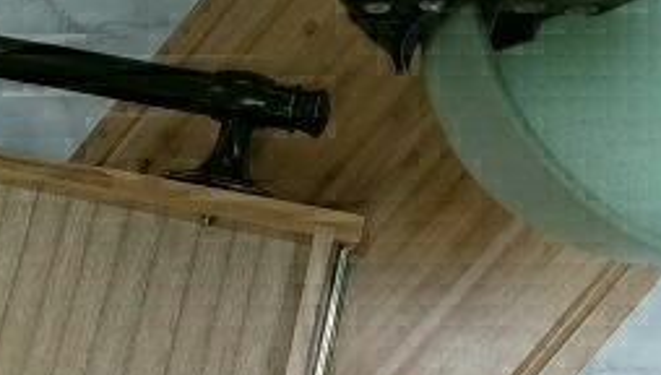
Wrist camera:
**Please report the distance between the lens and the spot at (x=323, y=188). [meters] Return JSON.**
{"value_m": 0.454}

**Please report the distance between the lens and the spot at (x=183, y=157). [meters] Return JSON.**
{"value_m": 0.474}

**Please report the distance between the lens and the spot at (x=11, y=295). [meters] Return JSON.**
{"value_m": 0.446}

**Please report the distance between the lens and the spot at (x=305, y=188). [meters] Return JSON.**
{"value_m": 0.455}

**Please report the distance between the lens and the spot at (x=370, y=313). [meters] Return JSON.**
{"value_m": 0.444}

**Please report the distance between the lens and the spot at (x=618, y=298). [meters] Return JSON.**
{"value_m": 0.442}

